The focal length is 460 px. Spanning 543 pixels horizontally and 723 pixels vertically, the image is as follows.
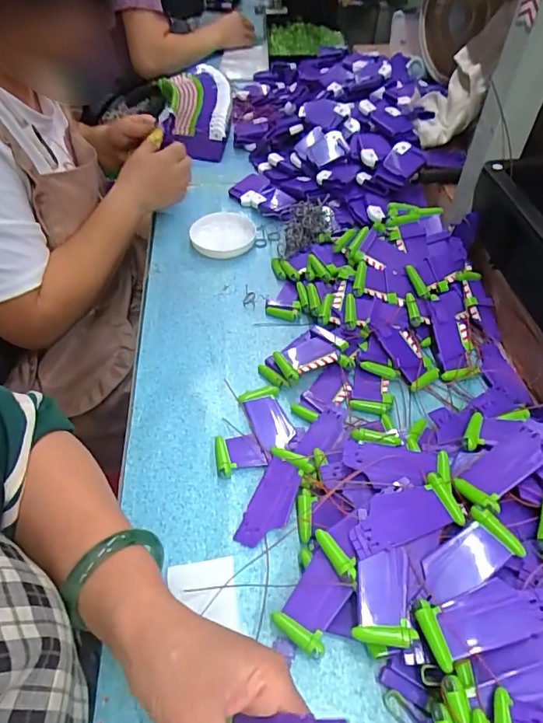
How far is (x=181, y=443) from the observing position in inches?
18.01

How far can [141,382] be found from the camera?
0.506 m

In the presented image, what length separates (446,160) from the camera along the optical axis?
695 mm

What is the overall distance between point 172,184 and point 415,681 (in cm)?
62.2

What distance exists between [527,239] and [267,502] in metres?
0.358

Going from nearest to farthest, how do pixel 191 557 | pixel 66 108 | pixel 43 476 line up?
1. pixel 43 476
2. pixel 191 557
3. pixel 66 108

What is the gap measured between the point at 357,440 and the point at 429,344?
18.5 cm

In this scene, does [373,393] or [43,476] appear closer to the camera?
[43,476]

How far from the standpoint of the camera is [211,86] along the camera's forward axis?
0.981 meters

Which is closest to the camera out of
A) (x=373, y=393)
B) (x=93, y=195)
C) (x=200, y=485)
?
(x=200, y=485)

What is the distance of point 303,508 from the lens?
1.318 ft

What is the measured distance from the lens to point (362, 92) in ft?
2.692

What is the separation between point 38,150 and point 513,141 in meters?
0.571

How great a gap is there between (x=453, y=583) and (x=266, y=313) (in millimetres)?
354

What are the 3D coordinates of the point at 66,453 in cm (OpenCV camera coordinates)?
(-16.6, 7.5, 37.7)

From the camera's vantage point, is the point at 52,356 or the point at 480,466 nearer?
the point at 480,466

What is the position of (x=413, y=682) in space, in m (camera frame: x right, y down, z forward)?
(0.099, 0.224, 0.324)

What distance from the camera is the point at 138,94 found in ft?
3.787

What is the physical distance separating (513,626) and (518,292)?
0.325 metres

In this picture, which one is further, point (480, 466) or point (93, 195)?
point (93, 195)

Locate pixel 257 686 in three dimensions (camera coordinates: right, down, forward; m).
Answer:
(-0.007, 0.171, 0.245)

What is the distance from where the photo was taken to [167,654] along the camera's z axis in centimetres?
24.7

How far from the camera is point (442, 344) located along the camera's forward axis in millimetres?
509
